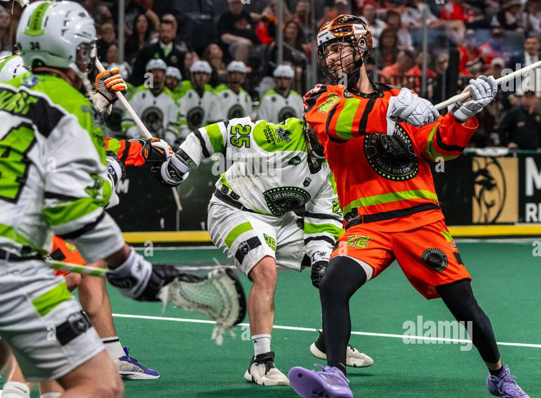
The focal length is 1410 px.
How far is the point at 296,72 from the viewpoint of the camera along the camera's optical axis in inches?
684

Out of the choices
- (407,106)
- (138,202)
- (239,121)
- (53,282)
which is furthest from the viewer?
(138,202)

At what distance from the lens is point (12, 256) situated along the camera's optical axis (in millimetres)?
4861

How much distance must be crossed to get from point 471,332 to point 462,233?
11.3 m

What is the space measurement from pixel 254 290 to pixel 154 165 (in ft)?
3.36

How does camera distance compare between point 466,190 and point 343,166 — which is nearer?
point 343,166

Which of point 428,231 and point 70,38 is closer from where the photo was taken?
point 70,38

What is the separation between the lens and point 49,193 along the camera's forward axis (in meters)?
4.81

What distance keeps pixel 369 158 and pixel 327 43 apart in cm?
67

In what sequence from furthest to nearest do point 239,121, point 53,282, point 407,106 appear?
point 239,121, point 407,106, point 53,282

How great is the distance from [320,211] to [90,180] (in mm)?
4439

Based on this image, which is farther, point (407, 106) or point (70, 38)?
point (407, 106)

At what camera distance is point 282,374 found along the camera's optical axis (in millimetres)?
8357

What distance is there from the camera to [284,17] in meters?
17.4

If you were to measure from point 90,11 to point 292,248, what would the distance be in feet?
26.6

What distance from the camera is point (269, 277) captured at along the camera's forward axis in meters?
8.61

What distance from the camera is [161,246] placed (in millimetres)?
16872

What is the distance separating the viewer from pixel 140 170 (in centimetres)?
1662

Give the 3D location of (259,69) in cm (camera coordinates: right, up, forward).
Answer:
(-13, 160, 1742)

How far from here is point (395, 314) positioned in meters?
11.5

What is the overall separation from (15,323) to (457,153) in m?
3.20

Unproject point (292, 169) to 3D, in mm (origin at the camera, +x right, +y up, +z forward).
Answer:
(138, 190, 8995)

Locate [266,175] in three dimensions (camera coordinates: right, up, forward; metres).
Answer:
(-0.02, 0.15, 8.93)
